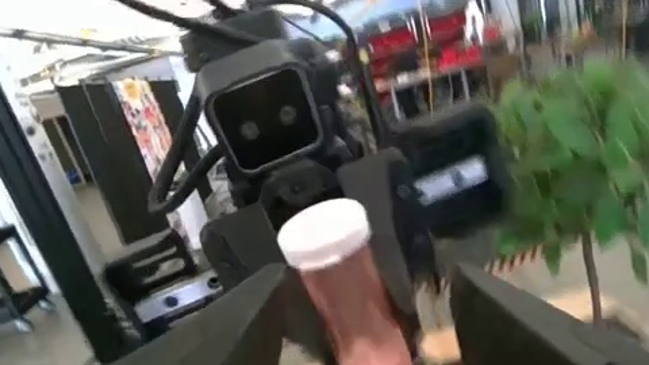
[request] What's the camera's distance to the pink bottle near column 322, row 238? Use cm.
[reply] 13.0
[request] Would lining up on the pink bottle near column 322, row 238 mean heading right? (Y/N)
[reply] N
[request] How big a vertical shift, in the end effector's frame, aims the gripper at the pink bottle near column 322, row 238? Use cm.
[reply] up 0.1
